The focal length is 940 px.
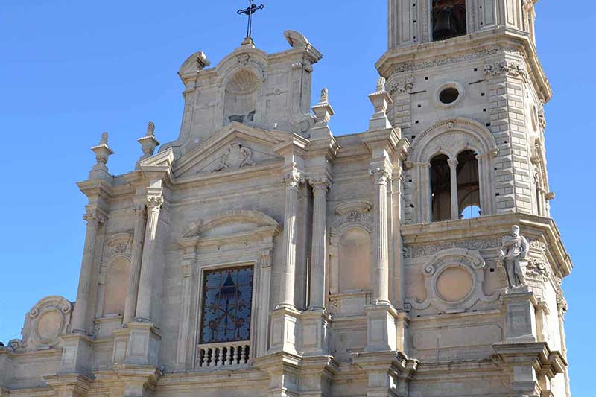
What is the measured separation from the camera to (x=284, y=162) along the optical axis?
1035 inches

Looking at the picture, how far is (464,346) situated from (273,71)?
10644 millimetres

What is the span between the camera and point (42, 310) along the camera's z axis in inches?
1125

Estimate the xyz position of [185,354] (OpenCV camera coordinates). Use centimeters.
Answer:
(-306, 425, 2567)

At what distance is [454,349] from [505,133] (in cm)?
632

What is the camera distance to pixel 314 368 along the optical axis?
76.0 feet

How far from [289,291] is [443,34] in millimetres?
10777

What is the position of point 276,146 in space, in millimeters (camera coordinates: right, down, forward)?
(-597, -1465, 26438)

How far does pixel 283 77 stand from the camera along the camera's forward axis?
28719mm

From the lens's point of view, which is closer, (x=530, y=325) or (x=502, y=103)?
(x=530, y=325)

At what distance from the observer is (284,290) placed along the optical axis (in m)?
24.4

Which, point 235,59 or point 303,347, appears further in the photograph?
point 235,59

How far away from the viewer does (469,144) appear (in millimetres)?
26203

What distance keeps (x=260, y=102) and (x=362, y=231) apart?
227 inches

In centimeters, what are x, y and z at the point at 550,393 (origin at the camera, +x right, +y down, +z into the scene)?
(595, 461, 2222)

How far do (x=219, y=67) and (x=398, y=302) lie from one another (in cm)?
1014

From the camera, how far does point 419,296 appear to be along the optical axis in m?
24.5

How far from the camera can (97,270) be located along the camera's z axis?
28062mm

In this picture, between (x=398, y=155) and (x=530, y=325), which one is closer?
(x=530, y=325)

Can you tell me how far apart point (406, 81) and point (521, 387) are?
33.7ft

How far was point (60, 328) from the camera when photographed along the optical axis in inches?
1105
